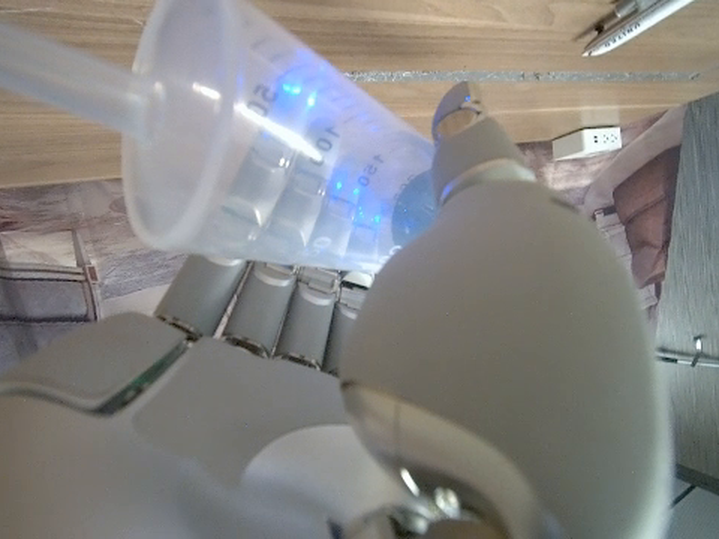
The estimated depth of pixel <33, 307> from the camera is 41.8 cm.
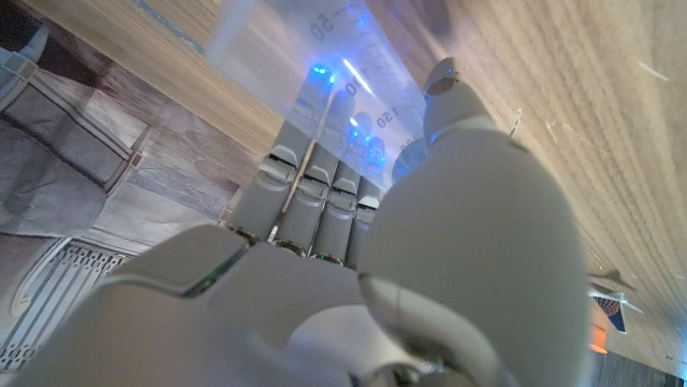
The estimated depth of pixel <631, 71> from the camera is 10.5 cm.
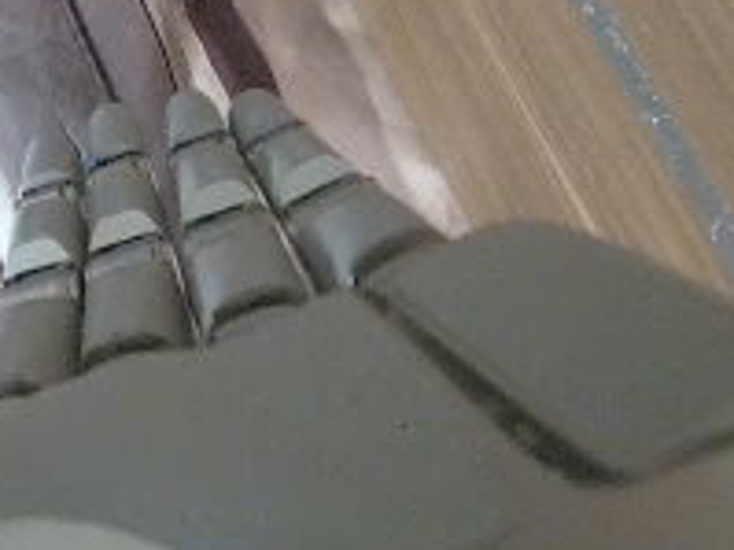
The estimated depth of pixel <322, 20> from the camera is 59.8 cm.
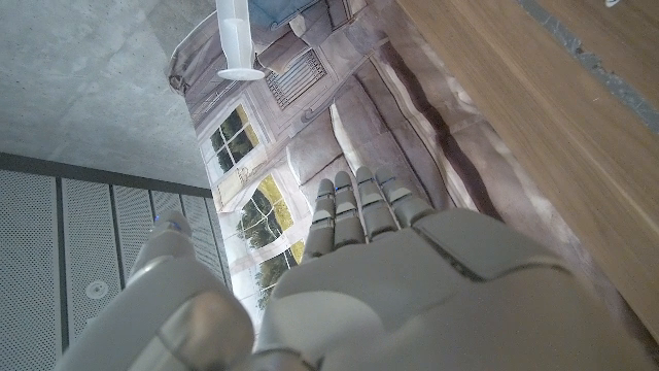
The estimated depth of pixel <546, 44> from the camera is 27.4 cm.
